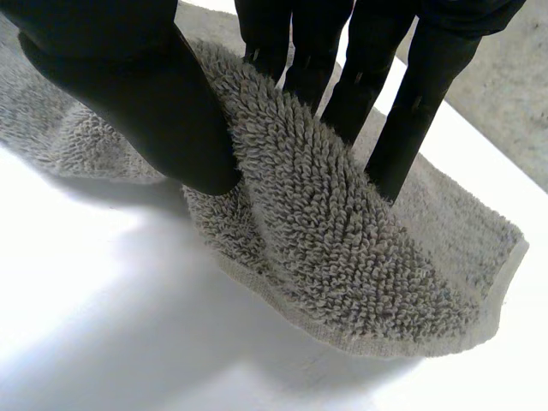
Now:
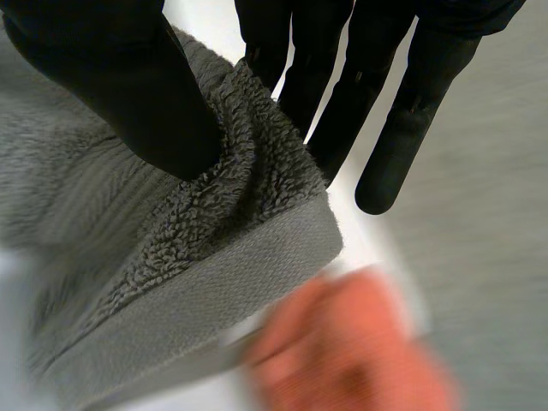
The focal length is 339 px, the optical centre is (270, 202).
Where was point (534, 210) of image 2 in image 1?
out of view
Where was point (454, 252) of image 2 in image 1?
out of view
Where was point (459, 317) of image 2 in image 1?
out of view
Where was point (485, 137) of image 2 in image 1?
out of view
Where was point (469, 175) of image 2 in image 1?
out of view
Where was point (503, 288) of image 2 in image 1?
out of view
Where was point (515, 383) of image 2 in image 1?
out of view
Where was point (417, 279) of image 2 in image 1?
out of view
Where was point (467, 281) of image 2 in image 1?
out of view
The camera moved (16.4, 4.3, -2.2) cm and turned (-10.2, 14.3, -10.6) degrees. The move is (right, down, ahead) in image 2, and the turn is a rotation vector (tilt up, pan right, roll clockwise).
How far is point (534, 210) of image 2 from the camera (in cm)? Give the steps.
Match in image 1: out of view, so can't triangulate
Depth by eye ~ 49.6 cm
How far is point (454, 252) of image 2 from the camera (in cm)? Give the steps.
Match in image 1: out of view, so can't triangulate
Depth by eye ~ 57.4 cm
